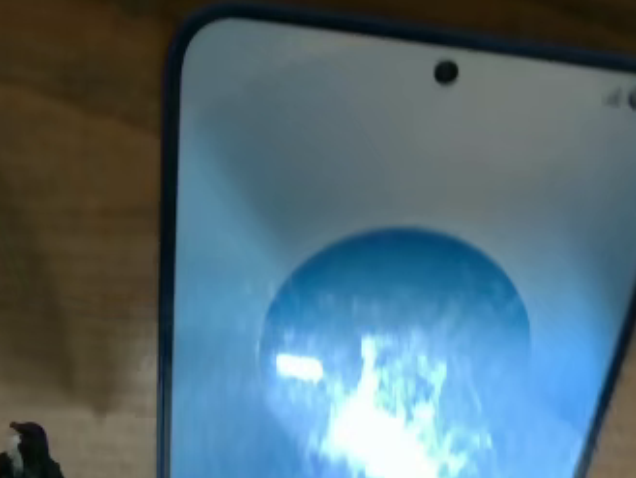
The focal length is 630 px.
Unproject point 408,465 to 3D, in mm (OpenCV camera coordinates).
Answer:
(17, 42, 113)

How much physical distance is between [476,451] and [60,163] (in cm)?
8.6

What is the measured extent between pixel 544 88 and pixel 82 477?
0.345ft

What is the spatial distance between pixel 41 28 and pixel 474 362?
0.084 metres

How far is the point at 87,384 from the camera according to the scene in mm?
111

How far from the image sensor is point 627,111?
9.5 centimetres

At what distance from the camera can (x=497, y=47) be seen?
0.302ft

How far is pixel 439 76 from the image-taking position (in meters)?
0.093

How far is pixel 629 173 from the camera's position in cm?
9.8

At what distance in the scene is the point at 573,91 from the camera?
0.094 metres

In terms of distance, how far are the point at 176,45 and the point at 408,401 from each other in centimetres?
6.8

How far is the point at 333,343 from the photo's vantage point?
0.105 metres

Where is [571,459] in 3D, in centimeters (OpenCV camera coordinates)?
(4.8, 4.2, 11.4)

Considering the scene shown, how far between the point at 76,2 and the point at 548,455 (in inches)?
4.27

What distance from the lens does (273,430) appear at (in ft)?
0.361

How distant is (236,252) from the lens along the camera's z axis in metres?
0.100

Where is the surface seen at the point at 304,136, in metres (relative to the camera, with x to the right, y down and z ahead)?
(-0.002, -0.015, 0.096)
